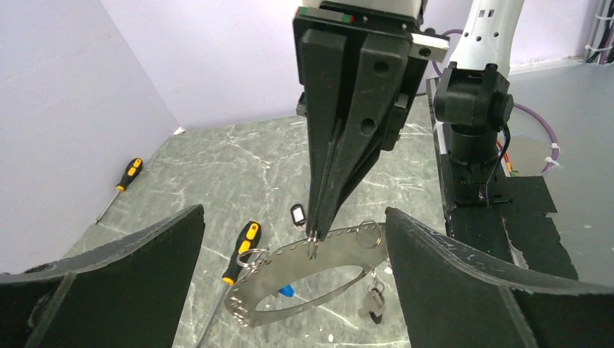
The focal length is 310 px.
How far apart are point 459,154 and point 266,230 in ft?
1.044

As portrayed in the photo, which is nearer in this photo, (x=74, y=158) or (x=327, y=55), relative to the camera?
(x=327, y=55)

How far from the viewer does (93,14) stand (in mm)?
718

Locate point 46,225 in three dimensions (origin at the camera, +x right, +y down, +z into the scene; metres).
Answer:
(-0.504, 0.095, 0.600)

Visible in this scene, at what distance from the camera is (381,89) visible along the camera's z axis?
15.5cm

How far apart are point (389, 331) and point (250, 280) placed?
0.692 ft

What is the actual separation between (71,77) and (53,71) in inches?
1.34

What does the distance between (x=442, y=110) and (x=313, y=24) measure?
0.314m

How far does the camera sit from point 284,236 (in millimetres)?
485

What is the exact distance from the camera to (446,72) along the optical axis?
0.408 metres

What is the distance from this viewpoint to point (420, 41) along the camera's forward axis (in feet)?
0.499

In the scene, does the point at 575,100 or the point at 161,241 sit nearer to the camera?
the point at 161,241

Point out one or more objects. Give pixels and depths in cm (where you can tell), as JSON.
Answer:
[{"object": "grey-silver metal hoop", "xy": [337, 233]}, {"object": "blue key", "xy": [287, 291]}, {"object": "keyring", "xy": [264, 253]}, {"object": "black-headed key", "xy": [297, 214], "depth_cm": 50.9}]

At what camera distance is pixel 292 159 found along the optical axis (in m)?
0.637

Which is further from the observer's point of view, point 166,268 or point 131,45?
point 131,45

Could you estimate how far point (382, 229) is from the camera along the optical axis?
208mm

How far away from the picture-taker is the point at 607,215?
0.356 meters

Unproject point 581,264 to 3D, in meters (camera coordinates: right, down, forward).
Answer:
(0.290, 0.093, 0.326)
